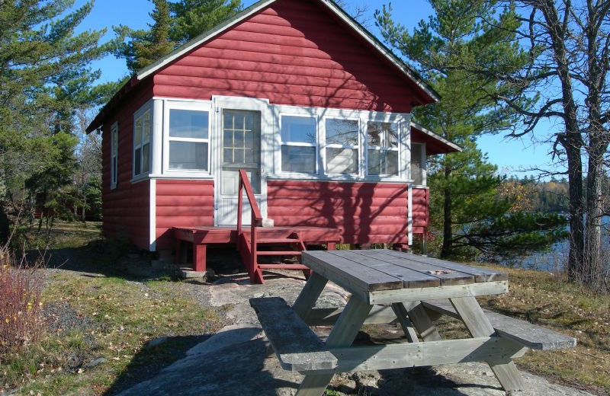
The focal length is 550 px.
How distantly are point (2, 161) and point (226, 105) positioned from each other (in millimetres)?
14126

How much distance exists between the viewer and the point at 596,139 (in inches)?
423

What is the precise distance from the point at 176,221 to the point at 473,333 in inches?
271

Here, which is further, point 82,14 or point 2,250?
point 82,14

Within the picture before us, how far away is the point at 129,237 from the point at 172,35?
65.2 ft

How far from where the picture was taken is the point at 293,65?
10680mm

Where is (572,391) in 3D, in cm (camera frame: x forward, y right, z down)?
(440, 212, 154)

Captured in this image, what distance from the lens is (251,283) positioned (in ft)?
27.1

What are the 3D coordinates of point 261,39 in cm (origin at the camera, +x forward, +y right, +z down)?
(1048, -83, -301)

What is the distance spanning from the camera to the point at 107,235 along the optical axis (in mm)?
14461

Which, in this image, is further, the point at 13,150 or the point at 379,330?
the point at 13,150

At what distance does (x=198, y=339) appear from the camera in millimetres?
5848

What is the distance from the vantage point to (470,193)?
17.9 meters

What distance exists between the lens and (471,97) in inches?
696

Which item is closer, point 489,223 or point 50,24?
point 489,223

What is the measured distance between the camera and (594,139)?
10875 mm

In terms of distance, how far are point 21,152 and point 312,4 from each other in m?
11.9

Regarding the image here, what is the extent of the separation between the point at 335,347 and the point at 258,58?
7762 mm

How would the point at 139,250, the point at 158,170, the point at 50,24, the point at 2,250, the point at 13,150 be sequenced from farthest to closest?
the point at 50,24, the point at 13,150, the point at 139,250, the point at 158,170, the point at 2,250

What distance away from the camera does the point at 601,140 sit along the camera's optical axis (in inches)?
407

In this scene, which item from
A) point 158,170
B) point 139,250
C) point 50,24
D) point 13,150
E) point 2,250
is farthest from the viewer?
point 50,24

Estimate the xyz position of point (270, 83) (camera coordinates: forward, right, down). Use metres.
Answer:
(10.51, -0.66, -2.18)

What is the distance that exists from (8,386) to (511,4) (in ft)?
41.1
